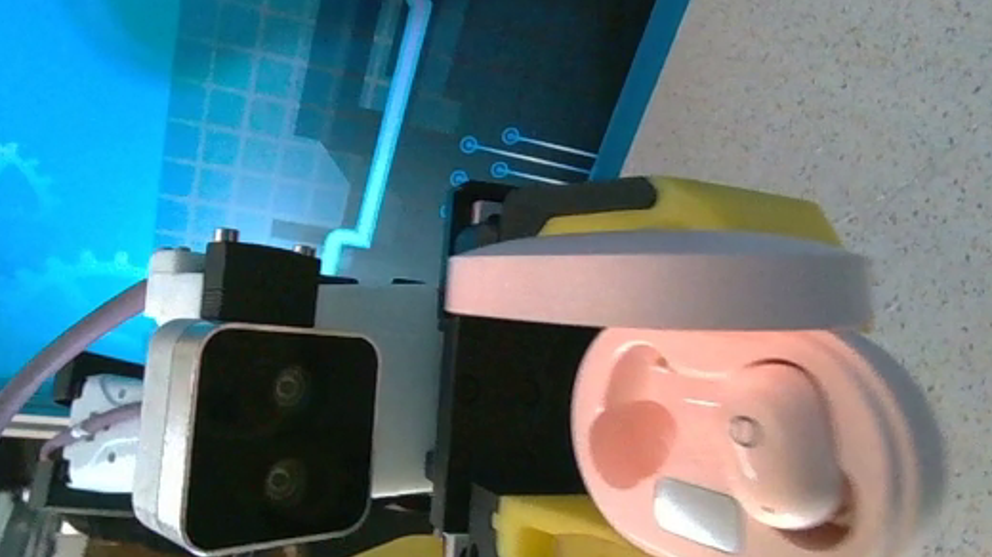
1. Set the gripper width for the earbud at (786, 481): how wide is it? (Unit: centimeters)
1.3
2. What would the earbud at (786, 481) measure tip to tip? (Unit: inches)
0.8
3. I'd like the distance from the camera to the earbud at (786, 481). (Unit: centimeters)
9.4
